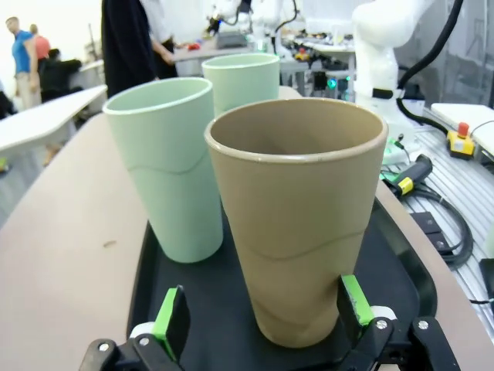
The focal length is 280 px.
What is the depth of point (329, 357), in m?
0.18
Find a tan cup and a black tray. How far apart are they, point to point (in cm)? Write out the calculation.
Tan cup: pixel (297, 161), depth ≈ 9.2 cm
Black tray: pixel (225, 340), depth ≈ 20.0 cm
Gap in the image plane ≈ 13.1 cm
Depth gap = 20.0 − 9.2 = 10.8 cm
Straight-line distance = √(gap in the image plane² + depth gap²) = √(13.1² + 10.8²) = 17.0 cm
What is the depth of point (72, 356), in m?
0.18
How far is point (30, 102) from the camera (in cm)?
224.4
